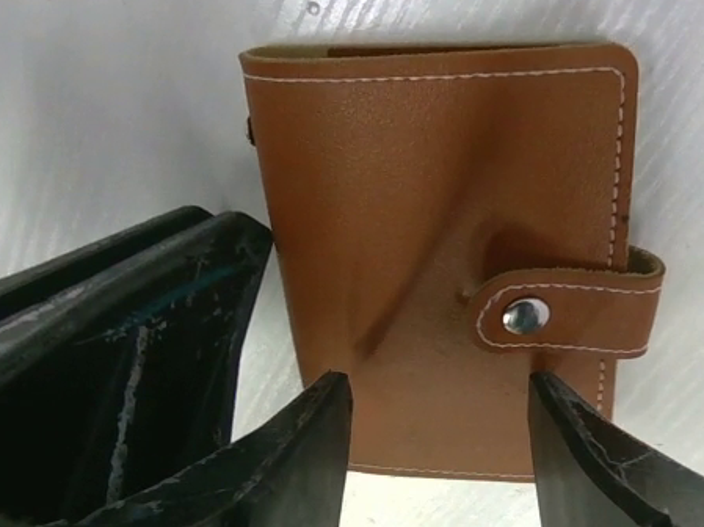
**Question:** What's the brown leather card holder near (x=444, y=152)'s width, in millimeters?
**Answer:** 73 mm.

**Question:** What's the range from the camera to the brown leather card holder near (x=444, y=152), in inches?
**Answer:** 5.0 in.

